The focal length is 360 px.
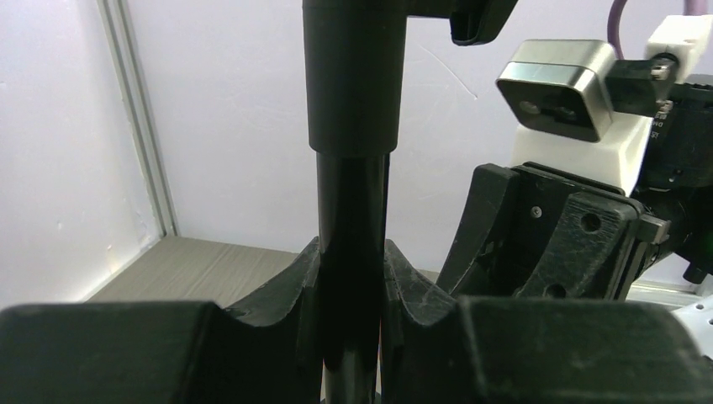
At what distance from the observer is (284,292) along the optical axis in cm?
8.8

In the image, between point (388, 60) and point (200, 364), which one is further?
point (388, 60)

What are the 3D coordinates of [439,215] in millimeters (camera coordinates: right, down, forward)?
(149, 19, 651)

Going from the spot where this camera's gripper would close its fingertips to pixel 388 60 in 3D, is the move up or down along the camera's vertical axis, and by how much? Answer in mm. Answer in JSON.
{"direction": "up", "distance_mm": 49}

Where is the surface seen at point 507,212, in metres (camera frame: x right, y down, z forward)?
(0.076, 0.004, 0.181)

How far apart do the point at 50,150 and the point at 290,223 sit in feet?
1.27

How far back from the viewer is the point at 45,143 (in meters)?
0.52

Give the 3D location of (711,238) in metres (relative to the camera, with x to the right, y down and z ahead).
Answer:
(0.205, 0.020, 0.207)

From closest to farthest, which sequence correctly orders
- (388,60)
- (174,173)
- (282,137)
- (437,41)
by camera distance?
(388,60)
(437,41)
(282,137)
(174,173)

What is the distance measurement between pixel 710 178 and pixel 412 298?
0.20 m

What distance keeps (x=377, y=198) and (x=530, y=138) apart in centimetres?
12.5

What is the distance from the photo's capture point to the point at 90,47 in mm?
566

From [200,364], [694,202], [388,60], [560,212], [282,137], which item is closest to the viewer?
[200,364]

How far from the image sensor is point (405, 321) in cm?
6.9

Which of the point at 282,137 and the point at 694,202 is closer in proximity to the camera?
the point at 694,202

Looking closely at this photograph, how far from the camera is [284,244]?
73.6cm

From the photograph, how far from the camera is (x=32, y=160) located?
19.75 inches

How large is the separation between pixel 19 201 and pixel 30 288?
12.6 centimetres

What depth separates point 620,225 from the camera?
13.7cm

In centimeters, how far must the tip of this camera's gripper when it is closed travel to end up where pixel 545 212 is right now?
9.6

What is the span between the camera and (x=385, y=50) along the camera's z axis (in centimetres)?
7.6

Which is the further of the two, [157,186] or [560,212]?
[157,186]

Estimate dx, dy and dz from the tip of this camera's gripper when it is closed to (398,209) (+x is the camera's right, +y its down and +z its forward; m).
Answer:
(0.080, -0.009, 0.509)

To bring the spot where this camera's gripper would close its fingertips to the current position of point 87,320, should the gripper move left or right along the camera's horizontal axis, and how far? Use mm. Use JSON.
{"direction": "left", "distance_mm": 22}

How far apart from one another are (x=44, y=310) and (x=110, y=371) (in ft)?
0.03

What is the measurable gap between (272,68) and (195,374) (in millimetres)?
615

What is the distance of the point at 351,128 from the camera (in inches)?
3.18
